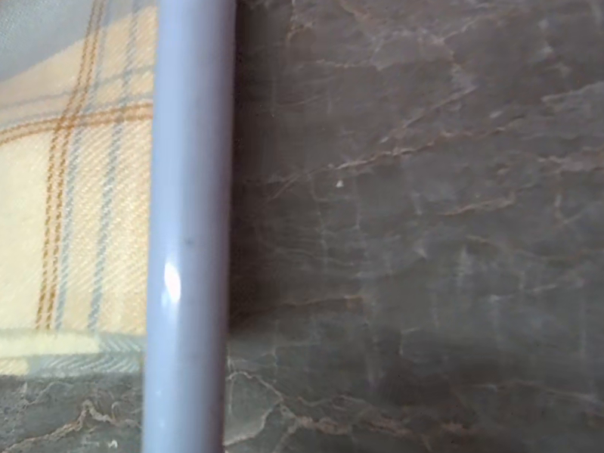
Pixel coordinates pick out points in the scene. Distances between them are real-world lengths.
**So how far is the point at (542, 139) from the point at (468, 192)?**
About 28 mm

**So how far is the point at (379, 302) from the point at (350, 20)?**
About 116 mm

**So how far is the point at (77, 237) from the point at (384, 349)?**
About 115 mm

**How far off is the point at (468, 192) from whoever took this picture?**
About 192 mm

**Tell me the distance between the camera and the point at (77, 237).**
About 180 mm

